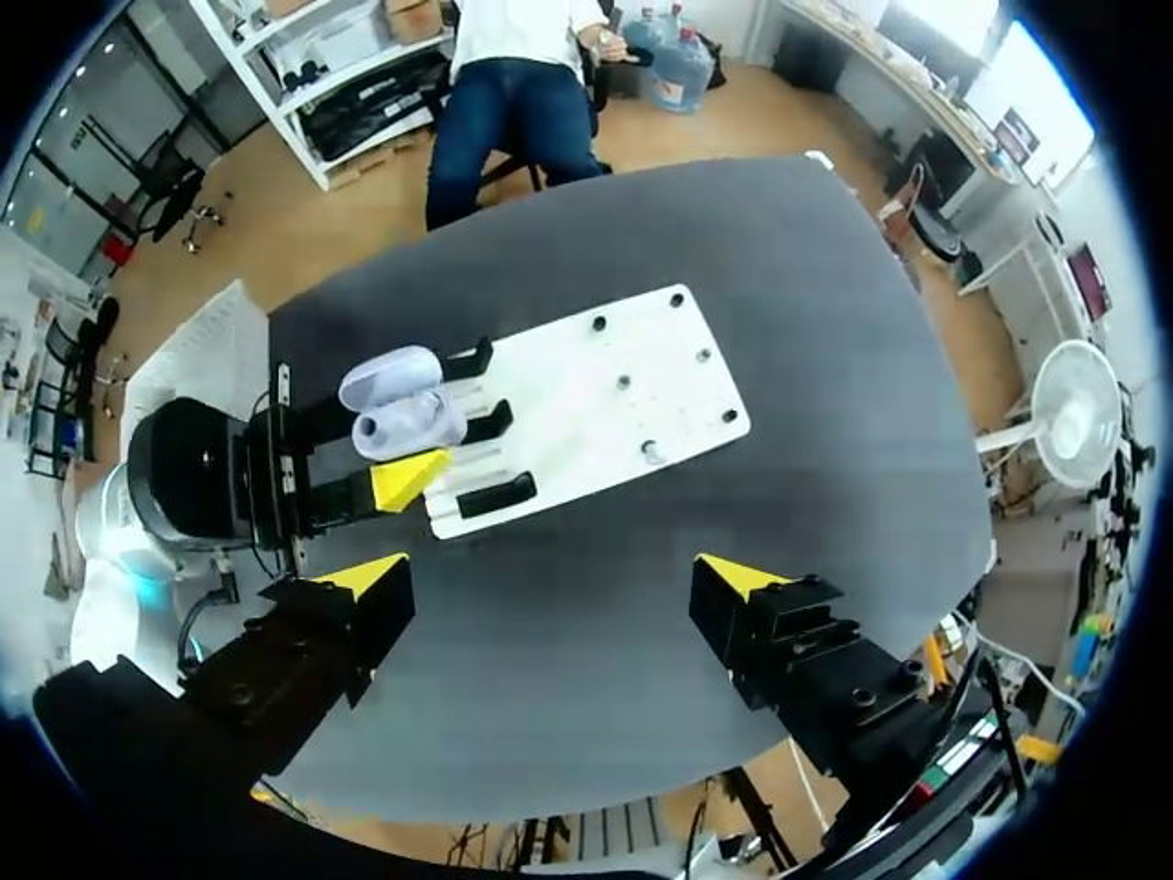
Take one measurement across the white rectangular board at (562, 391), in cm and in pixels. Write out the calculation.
Real size ≈ 15.8 cm
Opposite edges: (540, 326), (597, 491)
Size in the image = √((597 − 540)² + (491 − 326)²) = 175 px
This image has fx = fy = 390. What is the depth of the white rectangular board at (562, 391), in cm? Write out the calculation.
Distance from the camera = focal length × real size / size in the image = 390 × 15.8 / 175 = 35.2 cm
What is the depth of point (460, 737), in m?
0.281
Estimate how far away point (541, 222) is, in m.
0.388
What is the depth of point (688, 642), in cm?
29.4
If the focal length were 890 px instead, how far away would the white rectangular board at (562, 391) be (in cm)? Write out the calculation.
Distance from the camera = focal length × real size / size in the image = 890 × 15.8 / 175 = 80.4 cm
